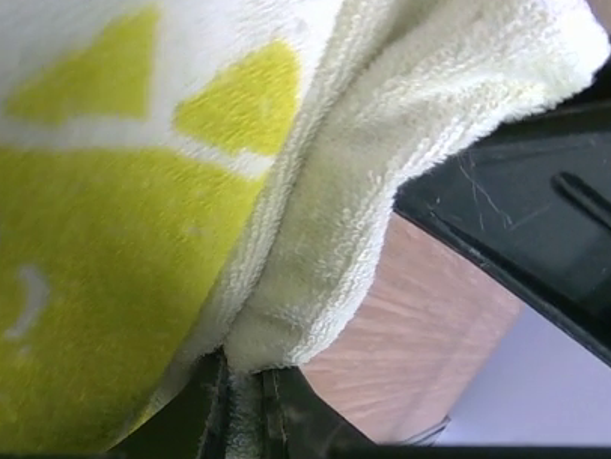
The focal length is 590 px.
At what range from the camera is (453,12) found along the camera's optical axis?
0.129m

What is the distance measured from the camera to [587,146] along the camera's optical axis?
0.120 metres

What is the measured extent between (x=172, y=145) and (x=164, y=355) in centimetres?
5.2

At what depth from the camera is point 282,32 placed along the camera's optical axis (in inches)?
4.43

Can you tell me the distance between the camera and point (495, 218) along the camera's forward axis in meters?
0.128

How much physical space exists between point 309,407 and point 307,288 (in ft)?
0.147

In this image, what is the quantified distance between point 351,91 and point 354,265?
1.53 inches

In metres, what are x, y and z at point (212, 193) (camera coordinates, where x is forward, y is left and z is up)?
(0.121, 0.019, 0.007)

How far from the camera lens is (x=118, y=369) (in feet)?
0.405

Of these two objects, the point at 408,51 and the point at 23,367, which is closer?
the point at 23,367

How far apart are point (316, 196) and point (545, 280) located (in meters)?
0.056

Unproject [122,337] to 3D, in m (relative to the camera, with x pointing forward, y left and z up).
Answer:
(0.121, 0.039, -0.023)

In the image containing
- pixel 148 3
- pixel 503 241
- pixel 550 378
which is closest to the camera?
pixel 148 3

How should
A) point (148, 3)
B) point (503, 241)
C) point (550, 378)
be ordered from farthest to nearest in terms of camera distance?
point (550, 378)
point (503, 241)
point (148, 3)

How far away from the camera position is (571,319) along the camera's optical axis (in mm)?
136

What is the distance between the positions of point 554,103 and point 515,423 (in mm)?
723

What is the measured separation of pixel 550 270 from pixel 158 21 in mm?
100

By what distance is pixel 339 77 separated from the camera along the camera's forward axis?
0.132 meters

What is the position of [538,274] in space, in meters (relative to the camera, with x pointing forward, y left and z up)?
(0.138, -0.053, -0.011)

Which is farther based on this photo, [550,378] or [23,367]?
[550,378]

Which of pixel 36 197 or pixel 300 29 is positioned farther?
pixel 300 29

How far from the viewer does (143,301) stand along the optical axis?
0.121m

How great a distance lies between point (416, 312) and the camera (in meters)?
0.316
